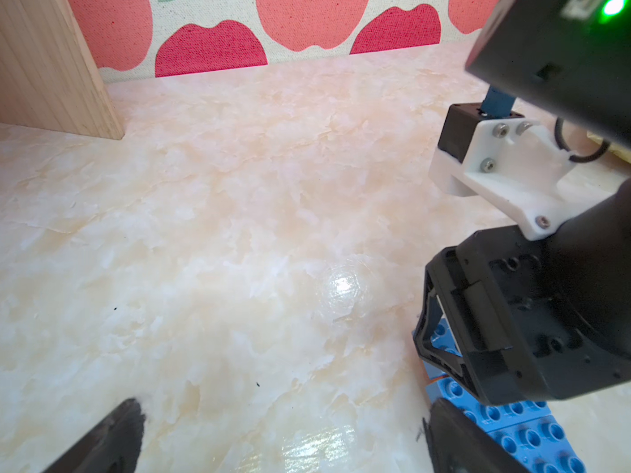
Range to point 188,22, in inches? Around 17.3 in.
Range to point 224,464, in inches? Around 7.5 in.
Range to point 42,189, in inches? Around 11.8 in.
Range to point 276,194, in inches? Around 13.0 in.
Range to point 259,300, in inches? Around 10.2 in.
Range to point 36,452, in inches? Around 7.1 in.
